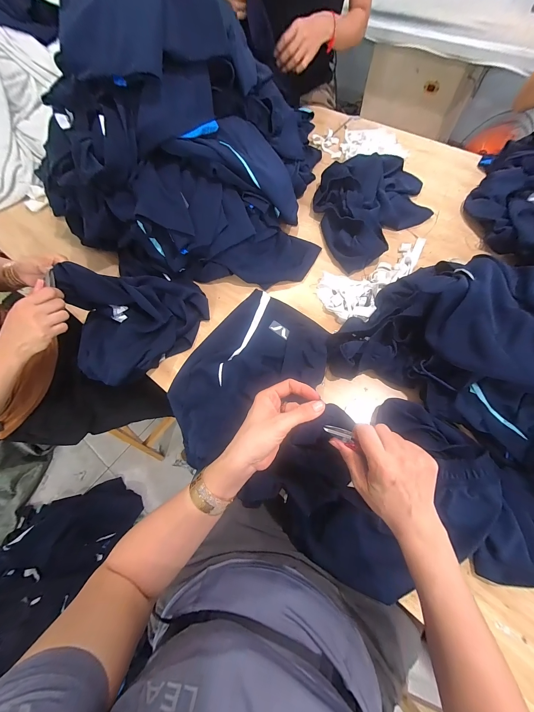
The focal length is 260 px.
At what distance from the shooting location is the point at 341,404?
21.08 inches

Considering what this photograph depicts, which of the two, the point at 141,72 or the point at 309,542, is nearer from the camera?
the point at 309,542

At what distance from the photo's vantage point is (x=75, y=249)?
743 millimetres

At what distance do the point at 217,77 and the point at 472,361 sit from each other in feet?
2.374

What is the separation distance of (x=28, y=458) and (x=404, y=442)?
61.96 inches

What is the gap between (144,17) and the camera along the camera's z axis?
0.446 m

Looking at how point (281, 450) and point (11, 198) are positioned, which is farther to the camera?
point (11, 198)

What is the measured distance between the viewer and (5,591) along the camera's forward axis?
35.16 inches

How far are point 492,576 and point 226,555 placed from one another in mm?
404

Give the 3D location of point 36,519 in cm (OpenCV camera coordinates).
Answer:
(-94.7, 67.0, 105.5)

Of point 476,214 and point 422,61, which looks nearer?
point 476,214

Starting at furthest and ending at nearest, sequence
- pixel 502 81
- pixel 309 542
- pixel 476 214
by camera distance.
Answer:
pixel 502 81
pixel 476 214
pixel 309 542

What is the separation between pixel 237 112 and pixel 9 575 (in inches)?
63.72

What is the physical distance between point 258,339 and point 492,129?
1.820 metres

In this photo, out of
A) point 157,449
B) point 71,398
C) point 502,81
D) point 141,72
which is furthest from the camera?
point 502,81

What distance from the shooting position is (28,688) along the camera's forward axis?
6.55 inches

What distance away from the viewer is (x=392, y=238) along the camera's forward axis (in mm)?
703

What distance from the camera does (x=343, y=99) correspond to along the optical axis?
2048 mm

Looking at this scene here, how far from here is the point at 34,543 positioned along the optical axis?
0.980m

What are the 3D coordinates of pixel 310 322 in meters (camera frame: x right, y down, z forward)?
(0.104, -0.081, 0.614)

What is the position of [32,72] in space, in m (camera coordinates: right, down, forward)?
(-0.776, -0.937, 0.849)

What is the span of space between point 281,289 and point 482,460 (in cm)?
52.3

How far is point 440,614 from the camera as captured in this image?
0.812ft
